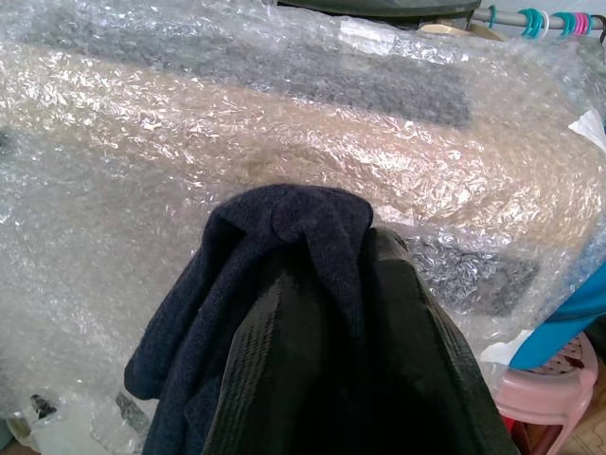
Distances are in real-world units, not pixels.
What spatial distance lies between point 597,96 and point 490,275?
13.2cm

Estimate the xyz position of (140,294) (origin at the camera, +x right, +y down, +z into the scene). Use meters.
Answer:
(-0.114, 0.053, 0.272)

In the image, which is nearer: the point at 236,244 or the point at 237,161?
the point at 236,244

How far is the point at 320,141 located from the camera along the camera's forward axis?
22.4cm

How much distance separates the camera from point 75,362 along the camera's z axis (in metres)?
0.316

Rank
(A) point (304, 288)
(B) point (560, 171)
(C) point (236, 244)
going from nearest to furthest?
1. (A) point (304, 288)
2. (C) point (236, 244)
3. (B) point (560, 171)

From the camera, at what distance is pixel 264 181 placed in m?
0.232

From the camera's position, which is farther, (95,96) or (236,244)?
(95,96)

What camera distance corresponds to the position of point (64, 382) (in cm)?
32.9

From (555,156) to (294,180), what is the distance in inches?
5.88

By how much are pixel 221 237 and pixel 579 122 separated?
0.766 ft

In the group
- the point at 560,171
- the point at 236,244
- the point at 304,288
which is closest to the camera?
the point at 304,288

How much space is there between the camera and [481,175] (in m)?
0.219

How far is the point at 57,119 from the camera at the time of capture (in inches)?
9.48

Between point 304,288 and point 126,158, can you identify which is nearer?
point 304,288

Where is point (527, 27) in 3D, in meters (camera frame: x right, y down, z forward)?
(0.292, -0.247, 0.494)

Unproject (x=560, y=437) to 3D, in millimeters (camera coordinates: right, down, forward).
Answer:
(440, 370, 650)

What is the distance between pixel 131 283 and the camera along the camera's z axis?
271mm

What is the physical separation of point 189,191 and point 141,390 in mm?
129

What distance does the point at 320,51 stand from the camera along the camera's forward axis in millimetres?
249

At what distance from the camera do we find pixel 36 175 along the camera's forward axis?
257 millimetres

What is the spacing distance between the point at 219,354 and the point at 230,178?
0.149 metres

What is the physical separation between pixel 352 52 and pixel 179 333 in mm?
210
